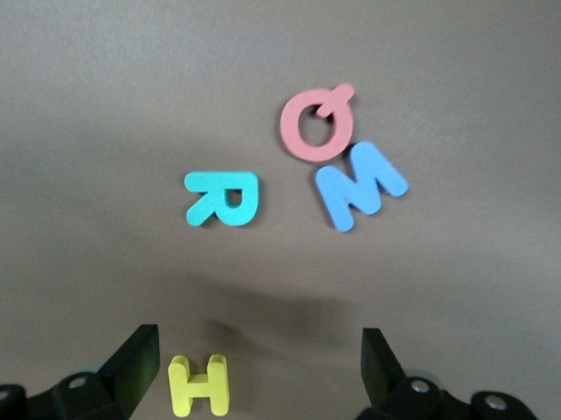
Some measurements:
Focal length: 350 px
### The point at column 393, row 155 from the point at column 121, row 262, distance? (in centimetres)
I'd say 14.4 cm.

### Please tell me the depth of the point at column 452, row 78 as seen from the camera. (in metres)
0.156 m, roughly.

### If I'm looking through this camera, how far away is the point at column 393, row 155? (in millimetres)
Roughly 163 mm from the viewpoint.

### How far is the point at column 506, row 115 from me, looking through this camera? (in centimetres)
It's roughly 15.8 cm from the lens.

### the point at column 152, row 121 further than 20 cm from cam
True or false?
false

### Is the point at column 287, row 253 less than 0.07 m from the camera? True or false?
false

